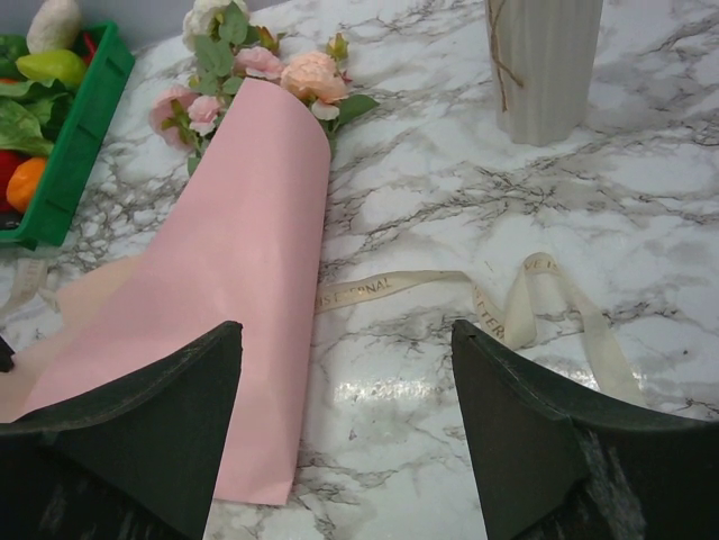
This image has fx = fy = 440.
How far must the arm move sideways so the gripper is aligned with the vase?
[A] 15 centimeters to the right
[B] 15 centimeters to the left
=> [A] 15 centimeters to the right
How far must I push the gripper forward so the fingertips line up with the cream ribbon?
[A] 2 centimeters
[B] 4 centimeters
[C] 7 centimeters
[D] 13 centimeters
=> [D] 13 centimeters
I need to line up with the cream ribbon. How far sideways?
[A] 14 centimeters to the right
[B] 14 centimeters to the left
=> [A] 14 centimeters to the right
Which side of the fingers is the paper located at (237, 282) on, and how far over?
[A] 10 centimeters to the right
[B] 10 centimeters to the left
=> [B] 10 centimeters to the left
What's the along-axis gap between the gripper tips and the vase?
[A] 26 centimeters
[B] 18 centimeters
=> [A] 26 centimeters
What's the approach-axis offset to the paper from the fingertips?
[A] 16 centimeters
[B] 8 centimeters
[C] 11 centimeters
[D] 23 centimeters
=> [A] 16 centimeters
